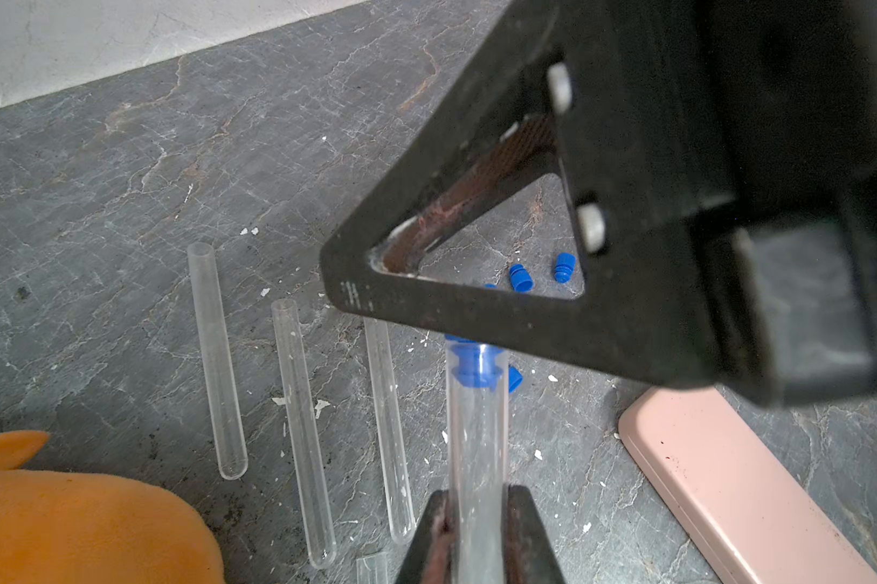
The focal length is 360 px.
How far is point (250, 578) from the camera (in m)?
0.188
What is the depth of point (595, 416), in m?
0.255
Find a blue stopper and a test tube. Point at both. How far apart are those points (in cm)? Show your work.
Blue stopper: pixel (522, 277), depth ≈ 28.6 cm
Test tube: pixel (317, 519), depth ≈ 20.3 cm
Gap across the image ≈ 18.3 cm
Depth gap = 28.6 - 20.3 = 8.3 cm
Total distance = √(gap across the image² + depth gap²) = √(18.3² + 8.3²) = 20.1 cm
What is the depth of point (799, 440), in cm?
27.2
